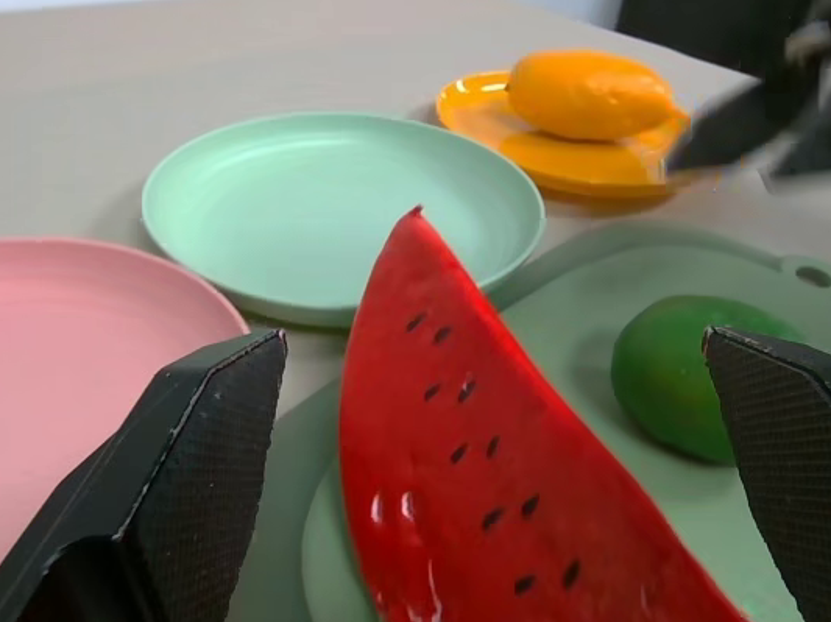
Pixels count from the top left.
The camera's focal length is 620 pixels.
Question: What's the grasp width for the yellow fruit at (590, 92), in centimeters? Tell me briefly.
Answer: The true width of the yellow fruit at (590, 92) is 6.0 cm.

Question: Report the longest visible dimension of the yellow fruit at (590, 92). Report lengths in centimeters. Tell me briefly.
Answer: Measured end to end, the yellow fruit at (590, 92) is approximately 11.1 cm.

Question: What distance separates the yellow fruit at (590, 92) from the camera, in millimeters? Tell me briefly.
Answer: In this image, the depth of the yellow fruit at (590, 92) is roughly 405 mm.

